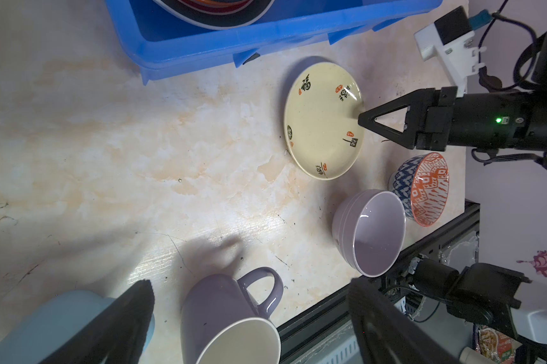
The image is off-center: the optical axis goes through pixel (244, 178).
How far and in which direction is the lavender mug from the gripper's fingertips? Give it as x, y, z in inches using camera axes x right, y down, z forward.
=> (-1.2, 3.1, 3.2)
